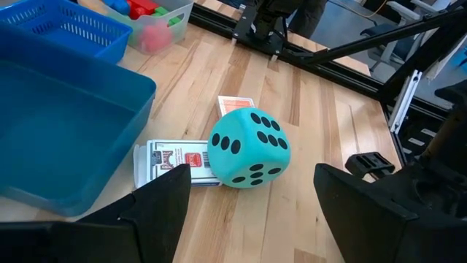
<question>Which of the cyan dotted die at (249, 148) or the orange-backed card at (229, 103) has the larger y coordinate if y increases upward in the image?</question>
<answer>the orange-backed card</answer>
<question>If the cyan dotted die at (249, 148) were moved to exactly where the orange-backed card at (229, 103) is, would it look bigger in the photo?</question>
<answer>no</answer>
